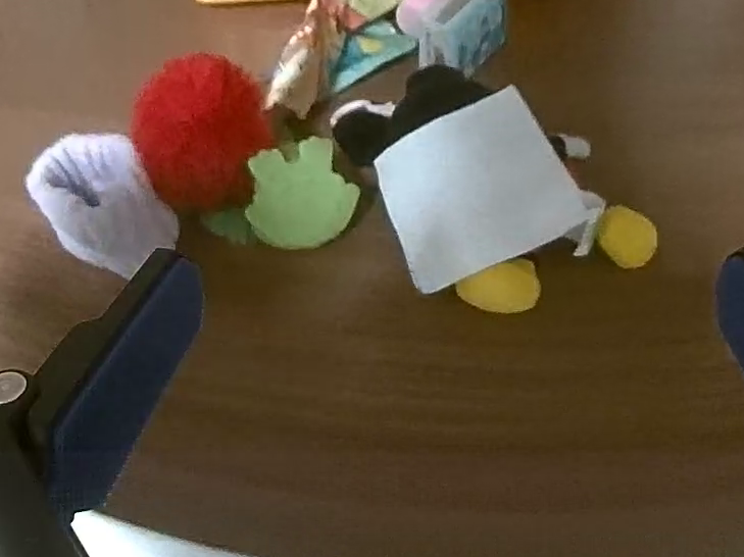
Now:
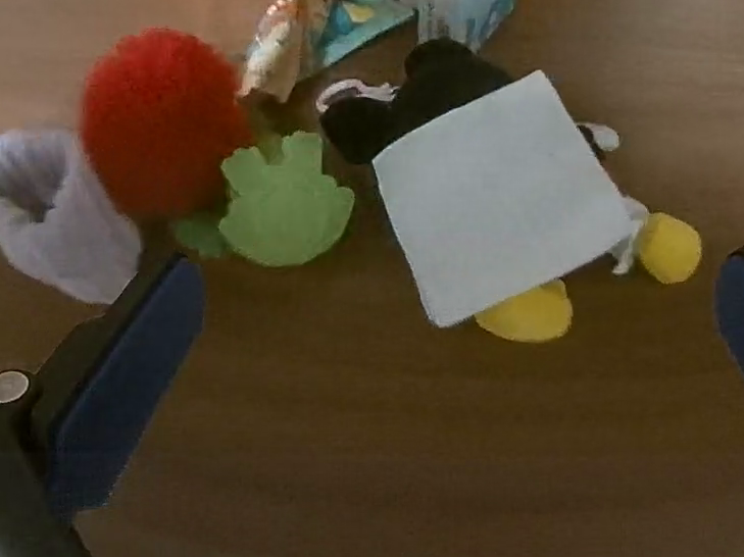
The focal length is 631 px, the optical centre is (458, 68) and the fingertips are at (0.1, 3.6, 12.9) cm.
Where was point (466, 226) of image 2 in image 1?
[445, 213]
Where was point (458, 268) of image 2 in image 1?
[437, 247]
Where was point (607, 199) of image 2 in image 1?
[565, 191]
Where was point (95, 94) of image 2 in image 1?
[142, 105]
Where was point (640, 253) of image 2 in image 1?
[598, 239]
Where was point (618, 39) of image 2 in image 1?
[606, 65]
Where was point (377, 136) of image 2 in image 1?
[376, 142]
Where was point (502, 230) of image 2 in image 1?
[477, 215]
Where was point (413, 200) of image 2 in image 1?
[404, 192]
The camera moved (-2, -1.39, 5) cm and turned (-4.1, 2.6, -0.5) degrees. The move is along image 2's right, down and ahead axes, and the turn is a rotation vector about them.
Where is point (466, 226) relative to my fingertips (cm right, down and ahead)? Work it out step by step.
In image 1: (445, 213)
Lens distortion: small
Without the rotation = (445, 213) rotated by (4.1, -2.6, 0.5) degrees = (416, 166)
Parallax in y = 166 - 226 = -60 px
Pixels from centre = 166 - 68 = 98 px
Depth = (focal length * move down - pixels from centre * move ahead) / parallax = (631 * (-1.39) - 98 * 5) / (-60) = (-877.09 - 490) / (-60) = -1367.09 / (-60) = 22.8 cm
Right of the camera = (x - centre x) * depth / focal length = (466 - 458) * 22.8 / 631 = 0.3 cm
Down from the camera = (y - centre y) * depth / focal length = (226 - 68) * 22.8 / 631 = 5.7 cm
Offset = (right, down, depth) - fingertips = (0.3, 5.7, 22.8) - (0.1, 3.6, 12.9) = (0.2, 2.1, 9.9) cm
Between the fingers? no
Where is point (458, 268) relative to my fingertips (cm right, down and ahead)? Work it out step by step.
In image 1: (437, 247)
Lens distortion: small
Without the rotation = (437, 247) rotated by (4.1, -2.6, 0.5) degrees = (408, 199)
Parallax in y = 199 - 268 = -69 px
Pixels from centre = 199 - 68 = 131 px
Depth = (focal length * move down - pixels from centre * move ahead) / parallax = (631 * (-1.39) - 131 * 5) / (-69) = (-877.09 - 655) / (-69) = -1532.09 / (-69) = 22.2 cm
Right of the camera ~ 0.0 cm
Down from the camera ~ 7.3 cm
Offset = (right, down, depth) - fingertips = (0.0, 7.3, 22.2) - (0.1, 3.6, 12.9) = (-0.1, 3.7, 9.3) cm
Between the fingers? no
